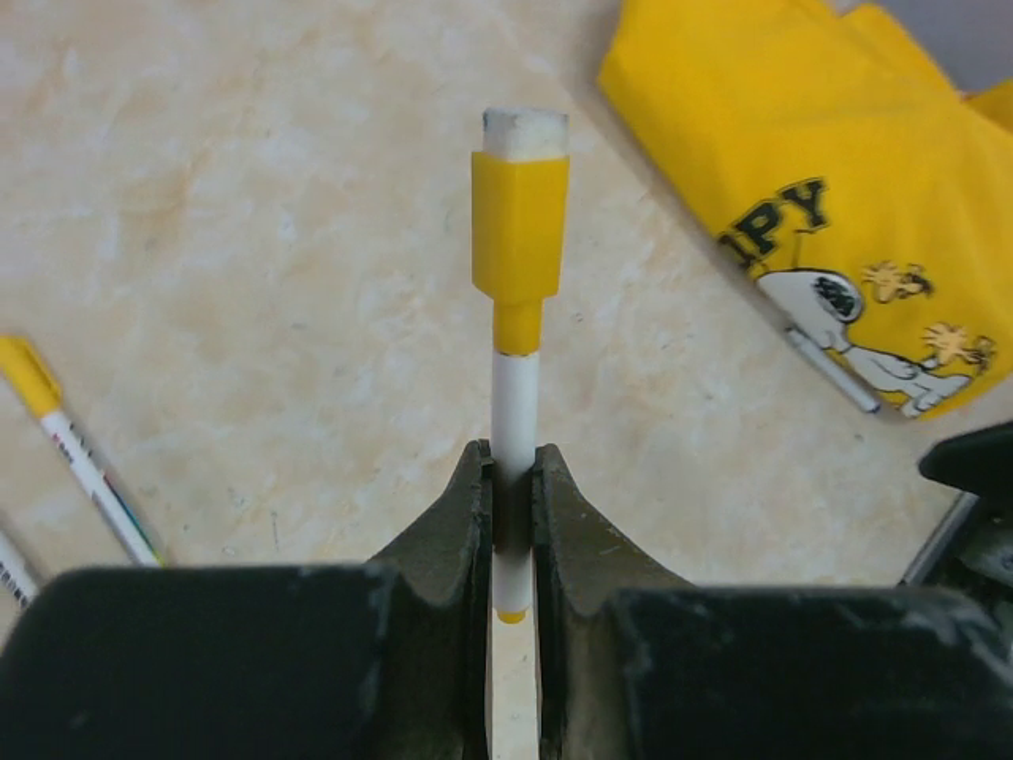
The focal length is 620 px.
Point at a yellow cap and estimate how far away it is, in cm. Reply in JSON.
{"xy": [518, 198], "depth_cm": 9.9}
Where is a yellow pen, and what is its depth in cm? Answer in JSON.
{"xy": [26, 371], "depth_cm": 27.3}
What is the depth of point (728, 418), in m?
0.388
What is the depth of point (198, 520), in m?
0.291
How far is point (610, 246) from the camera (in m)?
0.386
